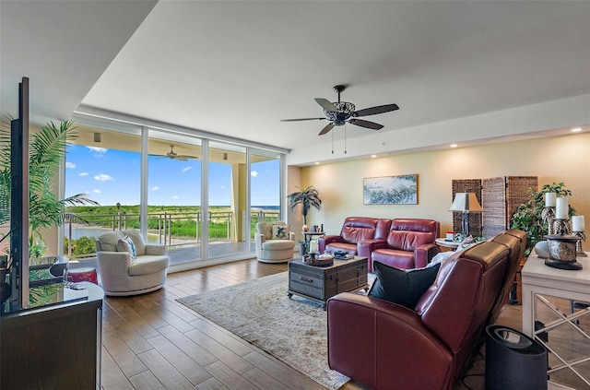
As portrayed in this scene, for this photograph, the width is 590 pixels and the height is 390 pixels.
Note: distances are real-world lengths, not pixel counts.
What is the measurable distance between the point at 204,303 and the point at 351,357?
7.32ft

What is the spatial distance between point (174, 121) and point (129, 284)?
274 cm

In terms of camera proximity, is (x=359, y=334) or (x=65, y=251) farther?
(x=65, y=251)

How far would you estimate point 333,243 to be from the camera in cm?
580

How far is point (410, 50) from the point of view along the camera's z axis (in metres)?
2.59

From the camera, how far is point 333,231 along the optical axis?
23.4 ft

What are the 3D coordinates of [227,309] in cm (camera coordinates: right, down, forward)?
(-81, 137, 337)

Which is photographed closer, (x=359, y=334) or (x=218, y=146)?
(x=359, y=334)

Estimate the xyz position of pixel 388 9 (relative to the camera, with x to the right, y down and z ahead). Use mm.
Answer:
(685, -1356, 2049)

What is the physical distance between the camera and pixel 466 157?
509cm

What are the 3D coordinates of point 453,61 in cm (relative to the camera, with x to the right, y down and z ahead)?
(157, -133, 278)

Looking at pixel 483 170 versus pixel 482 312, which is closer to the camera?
pixel 482 312

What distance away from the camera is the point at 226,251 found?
6.60 metres

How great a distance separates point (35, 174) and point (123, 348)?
2.12 m

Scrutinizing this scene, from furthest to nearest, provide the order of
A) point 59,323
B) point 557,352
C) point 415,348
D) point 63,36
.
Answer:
point 557,352 > point 63,36 > point 415,348 > point 59,323

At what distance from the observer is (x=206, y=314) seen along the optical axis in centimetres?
320

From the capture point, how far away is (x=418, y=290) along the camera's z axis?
1.90 meters

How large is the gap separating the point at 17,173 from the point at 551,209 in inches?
183

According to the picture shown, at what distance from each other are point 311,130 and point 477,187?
3138mm

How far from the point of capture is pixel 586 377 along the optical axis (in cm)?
206

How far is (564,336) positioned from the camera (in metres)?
2.68

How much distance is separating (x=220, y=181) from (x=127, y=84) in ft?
10.2

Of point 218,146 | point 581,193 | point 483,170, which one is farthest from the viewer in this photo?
point 218,146
